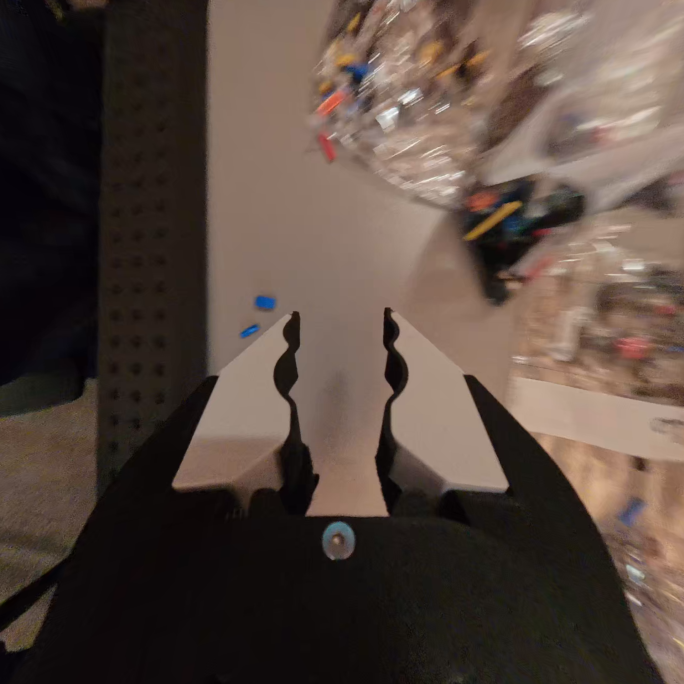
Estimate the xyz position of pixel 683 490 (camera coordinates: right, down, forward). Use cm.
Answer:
(26.3, 11.4, 22.1)

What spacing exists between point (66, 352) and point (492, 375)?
0.45 meters

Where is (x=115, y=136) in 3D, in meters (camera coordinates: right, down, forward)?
(-0.186, -0.169, 0.236)

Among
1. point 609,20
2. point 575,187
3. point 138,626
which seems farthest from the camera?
point 609,20

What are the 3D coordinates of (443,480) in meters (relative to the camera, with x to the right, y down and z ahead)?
(0.022, 0.030, 0.063)

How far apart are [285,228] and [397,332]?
0.17 meters

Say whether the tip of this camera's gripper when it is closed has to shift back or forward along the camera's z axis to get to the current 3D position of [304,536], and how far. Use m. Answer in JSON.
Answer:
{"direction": "back", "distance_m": 0.103}

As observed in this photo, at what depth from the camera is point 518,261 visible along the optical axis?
0.654ft

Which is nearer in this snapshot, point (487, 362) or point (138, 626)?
point (138, 626)

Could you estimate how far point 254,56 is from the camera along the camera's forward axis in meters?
0.24

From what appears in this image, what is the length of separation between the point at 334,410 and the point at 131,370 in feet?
0.54

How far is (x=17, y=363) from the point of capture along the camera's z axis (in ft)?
0.88

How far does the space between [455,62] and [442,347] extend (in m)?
0.22

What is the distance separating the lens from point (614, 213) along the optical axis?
22.3 centimetres

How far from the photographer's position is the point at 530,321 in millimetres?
227

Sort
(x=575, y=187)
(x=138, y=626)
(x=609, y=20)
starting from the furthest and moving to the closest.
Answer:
(x=609, y=20), (x=575, y=187), (x=138, y=626)

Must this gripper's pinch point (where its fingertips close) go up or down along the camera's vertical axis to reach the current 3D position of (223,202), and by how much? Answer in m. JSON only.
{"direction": "up", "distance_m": 0.103}

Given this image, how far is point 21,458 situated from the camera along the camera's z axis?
3.338 ft

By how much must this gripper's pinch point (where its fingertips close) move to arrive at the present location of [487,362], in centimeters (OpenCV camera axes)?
(11.6, 3.2, 7.7)

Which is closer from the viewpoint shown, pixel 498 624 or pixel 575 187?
pixel 498 624

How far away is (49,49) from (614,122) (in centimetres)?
42.8

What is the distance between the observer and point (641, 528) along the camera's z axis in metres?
0.22

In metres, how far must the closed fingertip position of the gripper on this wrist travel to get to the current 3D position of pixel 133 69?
0.28

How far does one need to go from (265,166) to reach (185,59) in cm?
9.4

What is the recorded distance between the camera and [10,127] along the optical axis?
194mm

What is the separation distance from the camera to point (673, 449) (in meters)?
0.21
